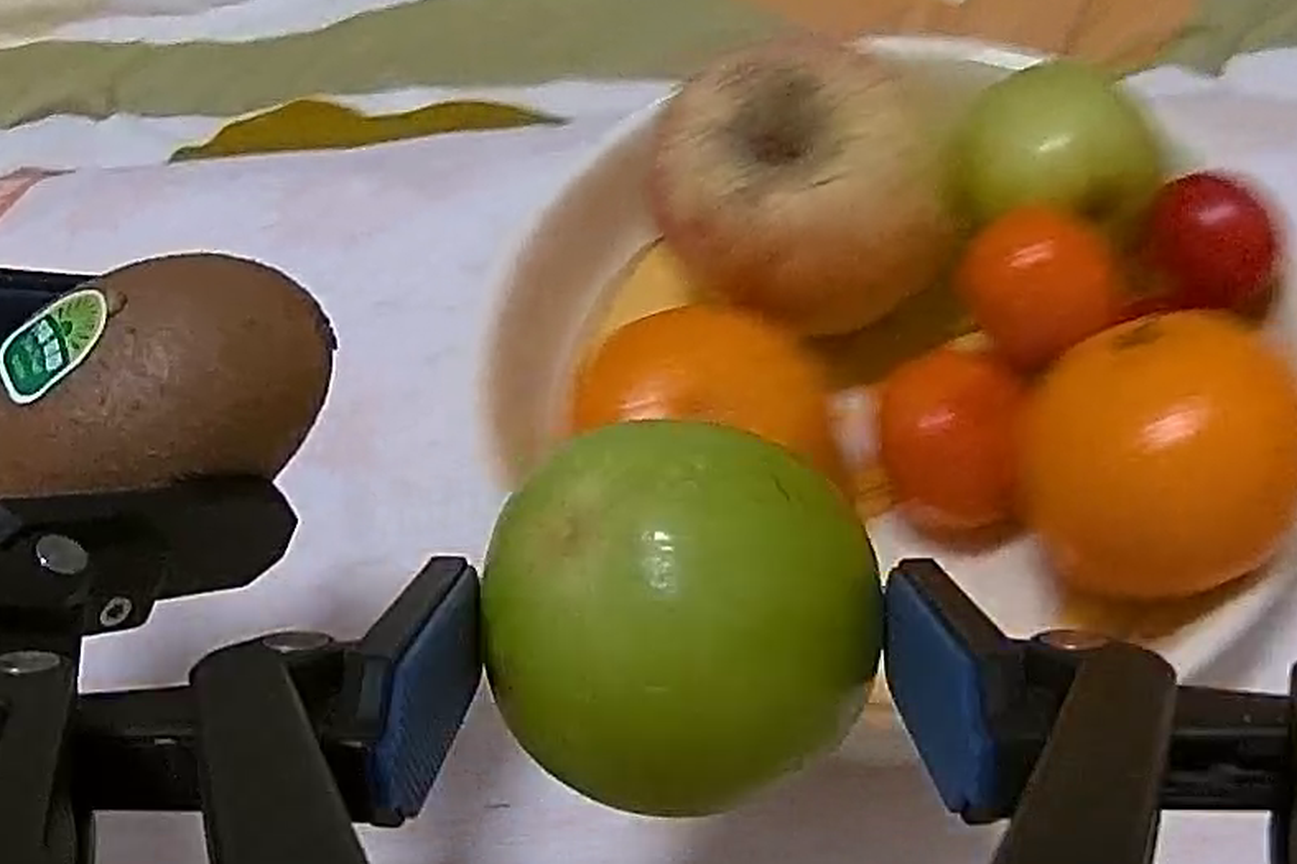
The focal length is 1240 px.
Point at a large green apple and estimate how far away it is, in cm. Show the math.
Pixel: (677, 585)
Edge pixels: (484, 618), (879, 618)
Apparent span = 879 - 484 = 395 px
Physical span ≈ 4.4 cm
Depth = focal length × physical span / apparent span = 1240 × 4.4 / 395 = 13.8 cm
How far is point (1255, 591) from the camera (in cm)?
21.6
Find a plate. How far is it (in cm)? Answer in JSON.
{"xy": [586, 272], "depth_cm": 31.8}
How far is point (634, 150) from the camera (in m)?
0.325
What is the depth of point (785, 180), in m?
0.267
